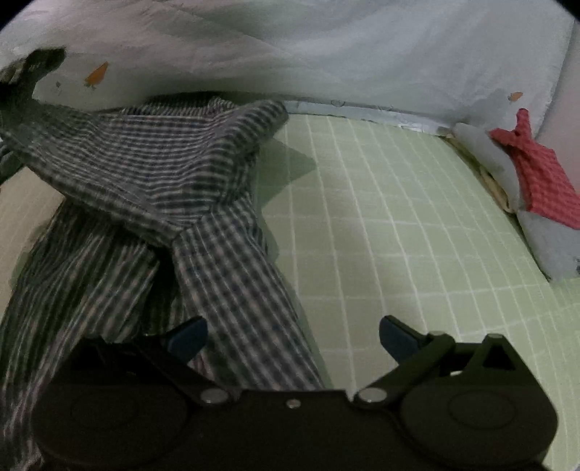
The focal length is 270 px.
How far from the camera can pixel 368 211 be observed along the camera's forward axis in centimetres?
28.5

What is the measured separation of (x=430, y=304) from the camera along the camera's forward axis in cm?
22.0

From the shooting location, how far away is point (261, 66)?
31.6cm

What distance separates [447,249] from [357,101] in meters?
0.26

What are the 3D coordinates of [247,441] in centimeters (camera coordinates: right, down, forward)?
(-0.9, 3.6, 4.2)

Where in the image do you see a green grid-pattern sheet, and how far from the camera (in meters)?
(398,225), 0.278 meters

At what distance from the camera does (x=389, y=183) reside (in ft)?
1.06

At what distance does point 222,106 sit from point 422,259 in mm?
334

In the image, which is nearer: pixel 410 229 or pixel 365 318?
pixel 365 318

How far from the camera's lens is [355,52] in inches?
11.55

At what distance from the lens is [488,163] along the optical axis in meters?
0.34

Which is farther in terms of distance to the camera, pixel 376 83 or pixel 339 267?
pixel 376 83

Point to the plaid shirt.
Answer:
(152,174)

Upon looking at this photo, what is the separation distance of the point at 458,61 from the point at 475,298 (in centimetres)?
33.8

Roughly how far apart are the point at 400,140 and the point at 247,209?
0.31 meters

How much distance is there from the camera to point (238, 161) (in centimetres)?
27.0

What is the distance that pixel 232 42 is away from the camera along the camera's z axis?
0.28 metres

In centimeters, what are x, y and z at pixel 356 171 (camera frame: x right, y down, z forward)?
(7.8, -10.3, 32.9)
